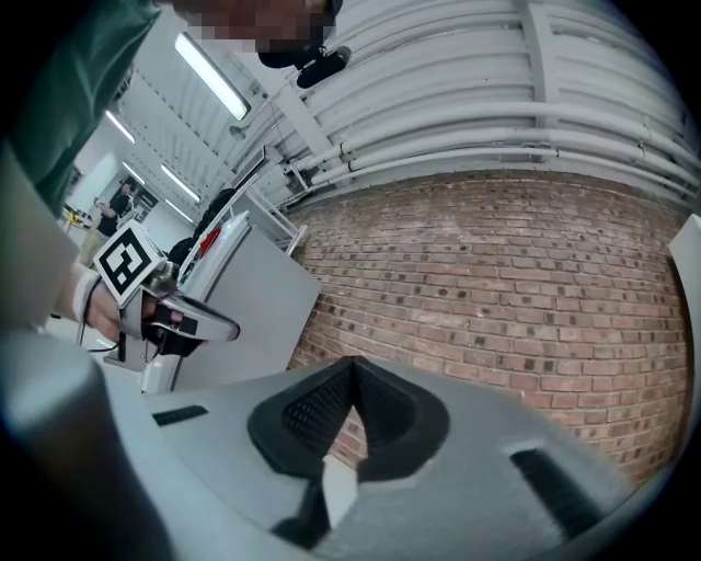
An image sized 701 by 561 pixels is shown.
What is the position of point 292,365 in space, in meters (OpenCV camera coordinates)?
(-0.329, 0.507, 0.825)

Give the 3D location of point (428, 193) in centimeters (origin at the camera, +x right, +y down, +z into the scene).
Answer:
(53.2, -56.3, 101.9)

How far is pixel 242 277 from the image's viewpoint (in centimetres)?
56.7

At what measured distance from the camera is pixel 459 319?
0.569 m

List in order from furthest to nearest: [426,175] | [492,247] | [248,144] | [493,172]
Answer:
[248,144]
[426,175]
[493,172]
[492,247]

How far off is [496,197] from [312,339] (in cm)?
134.0

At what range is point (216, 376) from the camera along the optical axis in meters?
0.473

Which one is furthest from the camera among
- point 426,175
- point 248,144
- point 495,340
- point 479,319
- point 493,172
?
point 248,144

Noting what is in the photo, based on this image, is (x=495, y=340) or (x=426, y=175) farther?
(x=426, y=175)

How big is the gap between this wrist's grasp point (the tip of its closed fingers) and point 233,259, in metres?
0.615

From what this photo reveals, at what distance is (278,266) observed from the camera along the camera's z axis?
0.696 meters

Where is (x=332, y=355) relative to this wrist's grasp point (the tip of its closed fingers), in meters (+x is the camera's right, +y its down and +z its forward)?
(-0.088, 0.341, 0.646)

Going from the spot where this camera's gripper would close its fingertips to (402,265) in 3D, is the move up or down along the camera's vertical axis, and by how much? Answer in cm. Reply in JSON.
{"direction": "up", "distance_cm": 9.9}

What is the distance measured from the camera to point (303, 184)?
168.2 cm

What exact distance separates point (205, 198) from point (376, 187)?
13.008 feet

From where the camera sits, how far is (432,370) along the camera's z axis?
52.5cm

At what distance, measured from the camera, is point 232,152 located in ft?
6.104

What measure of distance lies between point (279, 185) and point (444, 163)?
1.818 metres

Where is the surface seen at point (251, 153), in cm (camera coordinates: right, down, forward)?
(-144.0, -172.6, 183.5)

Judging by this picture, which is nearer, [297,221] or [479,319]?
[479,319]

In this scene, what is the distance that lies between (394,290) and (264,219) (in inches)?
45.92

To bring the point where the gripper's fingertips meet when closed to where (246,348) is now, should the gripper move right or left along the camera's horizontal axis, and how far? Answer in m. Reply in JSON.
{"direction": "left", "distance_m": 0.431}

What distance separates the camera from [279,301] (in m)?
0.713

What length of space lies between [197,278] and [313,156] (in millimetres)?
1616

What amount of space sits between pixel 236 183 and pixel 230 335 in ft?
9.434

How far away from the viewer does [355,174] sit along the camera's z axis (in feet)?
4.261
